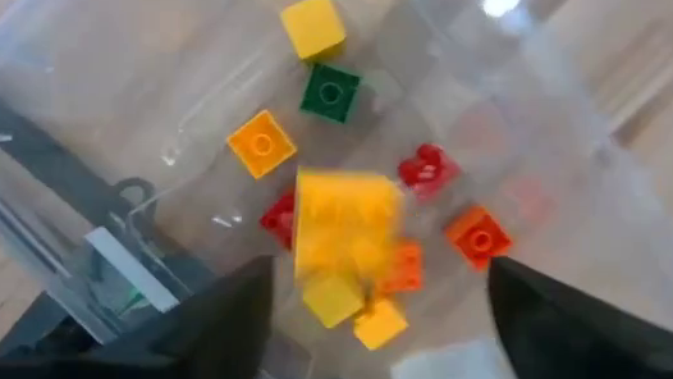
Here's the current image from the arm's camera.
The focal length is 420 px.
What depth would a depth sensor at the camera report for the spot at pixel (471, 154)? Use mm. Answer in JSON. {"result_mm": 286}
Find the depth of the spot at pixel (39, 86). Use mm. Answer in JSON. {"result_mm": 288}
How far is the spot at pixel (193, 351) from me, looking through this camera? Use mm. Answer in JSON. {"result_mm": 62}
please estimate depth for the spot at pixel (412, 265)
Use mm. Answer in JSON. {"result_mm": 281}
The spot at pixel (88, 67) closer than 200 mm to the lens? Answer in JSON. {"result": false}
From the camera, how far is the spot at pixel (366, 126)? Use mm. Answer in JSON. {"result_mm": 285}
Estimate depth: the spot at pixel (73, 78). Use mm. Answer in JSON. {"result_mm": 286}
